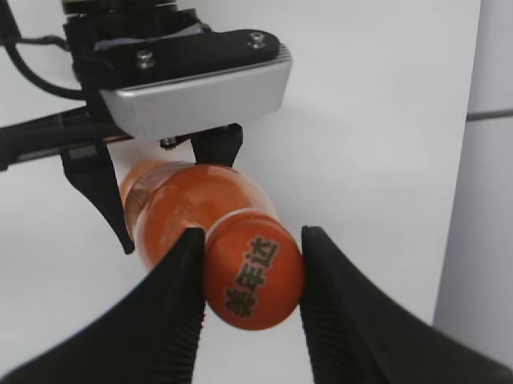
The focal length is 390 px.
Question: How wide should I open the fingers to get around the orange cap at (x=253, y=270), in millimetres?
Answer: The span of the orange cap at (x=253, y=270) from edge to edge is 27 mm.

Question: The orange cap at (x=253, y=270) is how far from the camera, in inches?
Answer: In this image, the depth of the orange cap at (x=253, y=270) is roughly 4.1 in.

